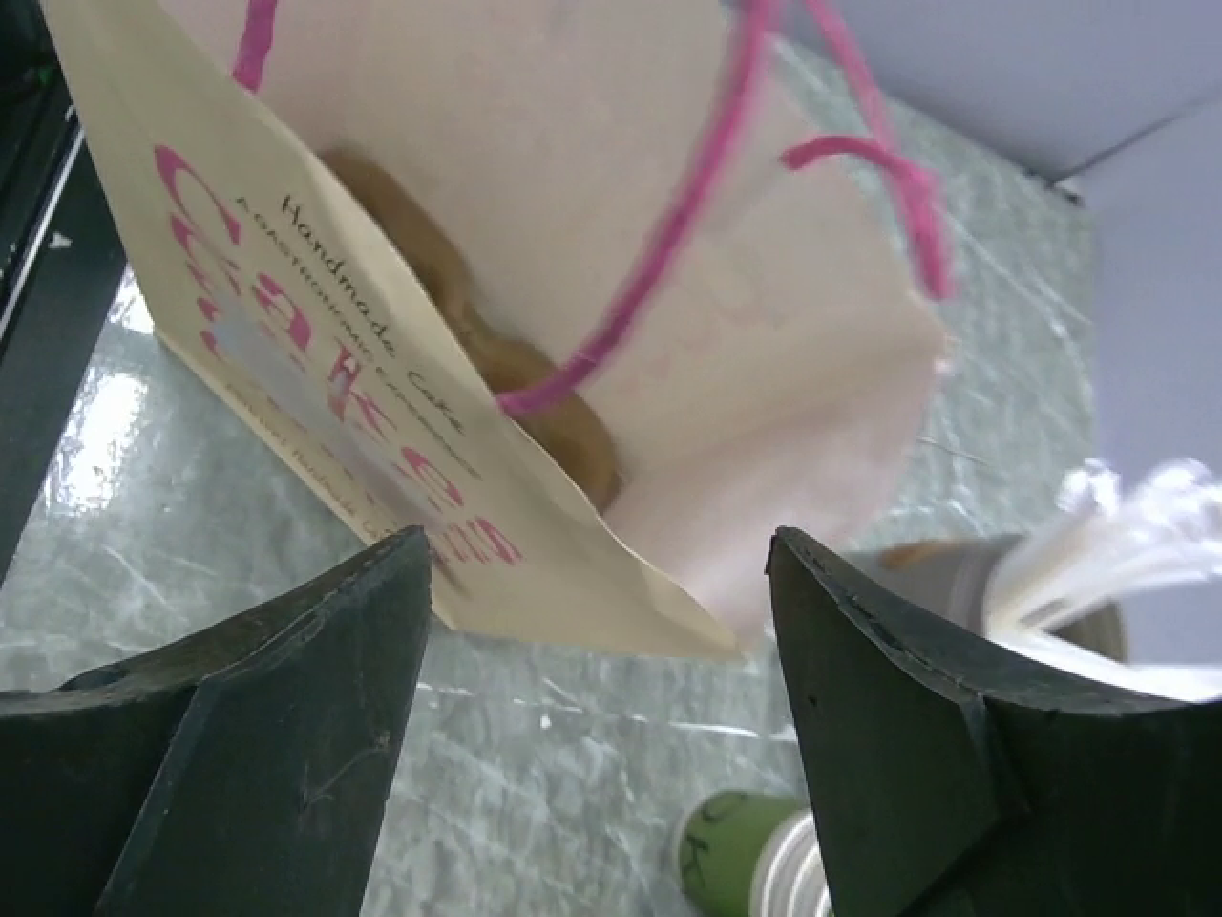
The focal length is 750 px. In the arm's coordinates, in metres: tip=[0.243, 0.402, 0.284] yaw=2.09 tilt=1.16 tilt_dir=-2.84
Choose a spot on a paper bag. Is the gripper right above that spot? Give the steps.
Paper bag: at (541, 123)
Going straight down, the gripper lands at: (392, 598)
Offset right in the image ≈ 0.014 m
Offset up in the image ≈ 0.162 m
Image right, in the arm's axes = (cos(yaw), sin(yaw)) = (cos(2.09), sin(2.09)) = (-0.496, 0.868)
Image up, in the arm's axes = (-sin(yaw), cos(yaw)) = (-0.868, -0.496)
Move = offset right × image right + offset up × image up = 0.014 × (-0.496, 0.868) + 0.162 × (-0.868, -0.496) = (-0.148, -0.068) m
New position = tip + move = (0.243, 0.402) + (-0.148, -0.068) = (0.095, 0.334) m
Distance to move = √((-0.148)² + (-0.068)²) = 0.163 m
Lined up (within 0.02 m)? 0.163 ≥ 0.02, so no
